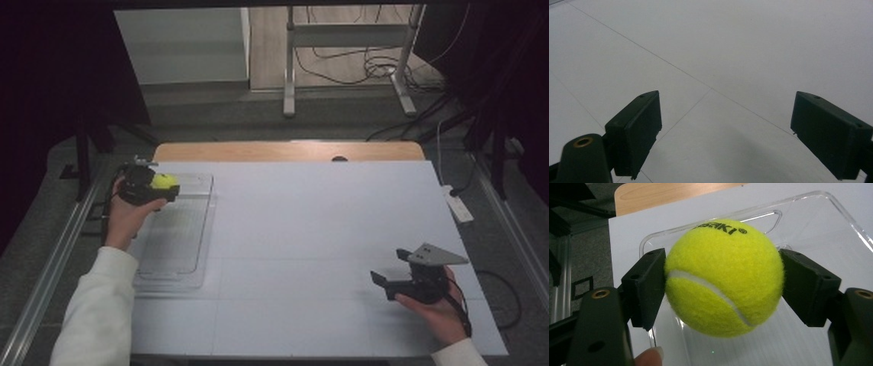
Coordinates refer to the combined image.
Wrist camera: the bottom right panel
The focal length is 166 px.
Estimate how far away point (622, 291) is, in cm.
7.7
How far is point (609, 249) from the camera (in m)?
1.026
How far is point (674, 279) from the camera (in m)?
0.088
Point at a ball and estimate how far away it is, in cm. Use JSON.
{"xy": [724, 277], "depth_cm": 7.6}
